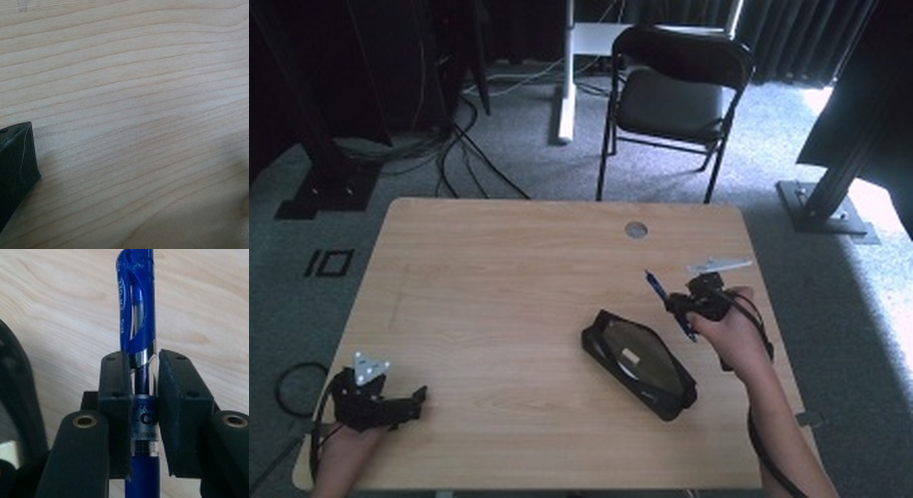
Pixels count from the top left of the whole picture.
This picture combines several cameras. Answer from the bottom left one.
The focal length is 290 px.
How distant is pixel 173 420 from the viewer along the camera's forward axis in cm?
8.5

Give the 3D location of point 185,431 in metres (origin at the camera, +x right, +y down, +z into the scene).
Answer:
(0.016, 0.016, 0.081)

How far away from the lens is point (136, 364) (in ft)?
0.366

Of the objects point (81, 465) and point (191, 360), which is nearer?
point (81, 465)

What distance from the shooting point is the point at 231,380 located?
20.9 cm

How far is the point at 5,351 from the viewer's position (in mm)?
163

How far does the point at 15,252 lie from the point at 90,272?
0.083m

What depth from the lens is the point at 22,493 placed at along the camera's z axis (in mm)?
63

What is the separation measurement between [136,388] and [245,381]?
0.126m

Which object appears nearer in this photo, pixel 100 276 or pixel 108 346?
pixel 108 346

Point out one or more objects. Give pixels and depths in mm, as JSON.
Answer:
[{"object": "blue pen", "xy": [136, 303], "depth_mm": 114}]

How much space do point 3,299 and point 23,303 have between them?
0.021 metres

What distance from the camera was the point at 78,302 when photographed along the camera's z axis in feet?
0.809

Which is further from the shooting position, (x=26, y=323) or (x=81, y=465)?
(x=26, y=323)

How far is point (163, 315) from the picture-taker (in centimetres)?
23.5

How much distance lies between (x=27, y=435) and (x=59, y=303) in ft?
0.467

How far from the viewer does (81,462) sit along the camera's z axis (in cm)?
6.1

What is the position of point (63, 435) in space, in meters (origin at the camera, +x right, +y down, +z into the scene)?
(-0.014, 0.015, 0.069)
